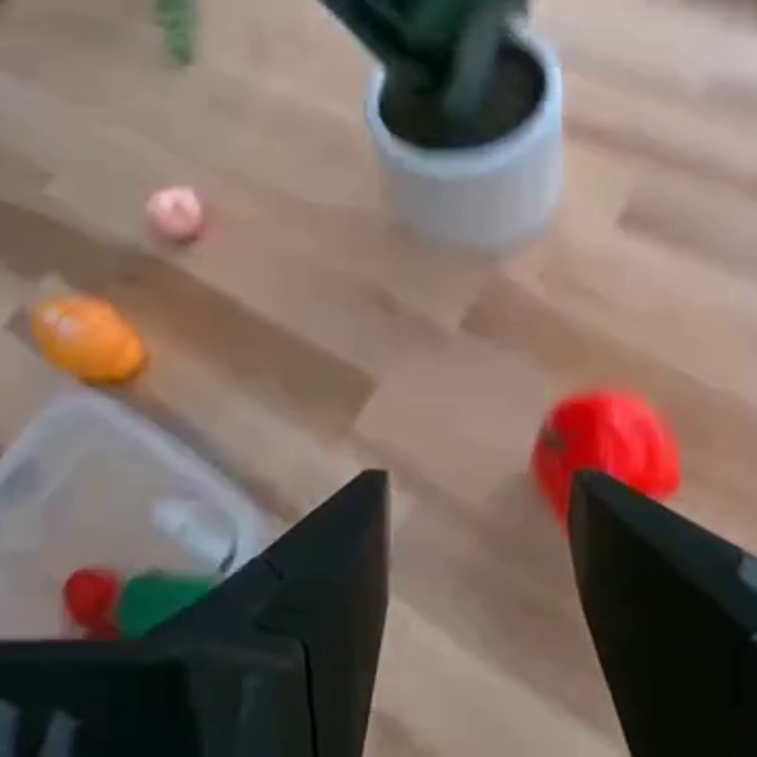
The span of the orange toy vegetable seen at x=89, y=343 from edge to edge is 42 millimeters.
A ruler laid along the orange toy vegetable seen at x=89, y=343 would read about 60 millimeters.
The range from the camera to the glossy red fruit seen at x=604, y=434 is 276 millimeters.
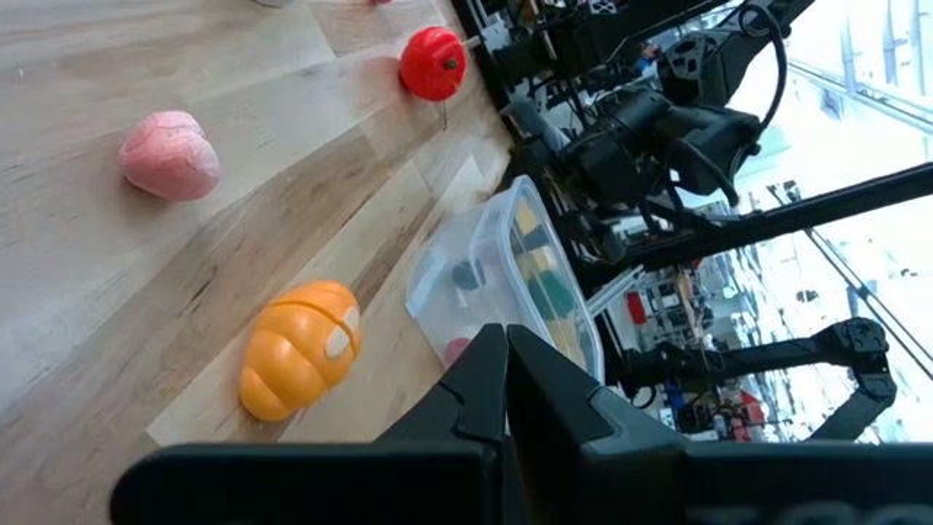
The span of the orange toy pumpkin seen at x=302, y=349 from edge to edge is 55 millimeters.
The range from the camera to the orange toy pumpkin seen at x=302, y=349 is 188 millimeters.
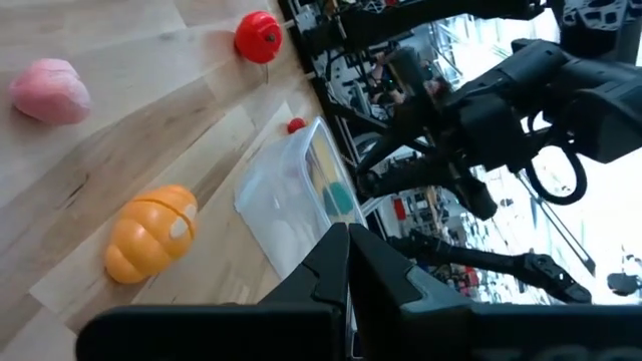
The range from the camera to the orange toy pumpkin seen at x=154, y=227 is 185 millimeters.
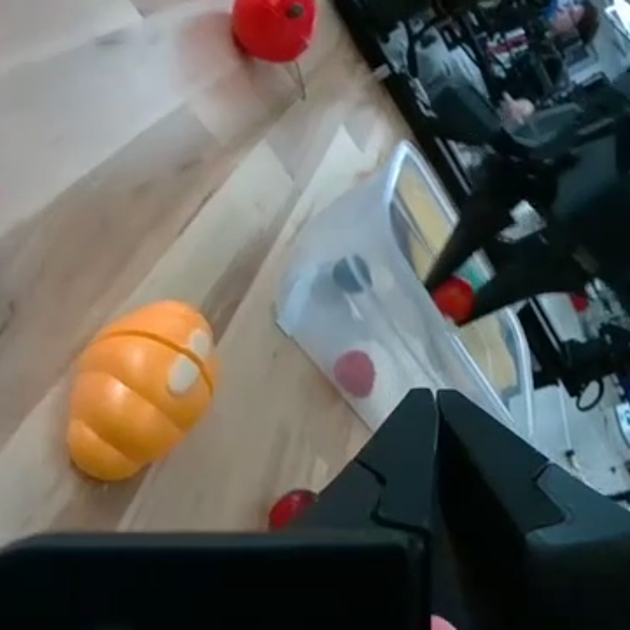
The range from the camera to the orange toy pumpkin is 181 millimeters.
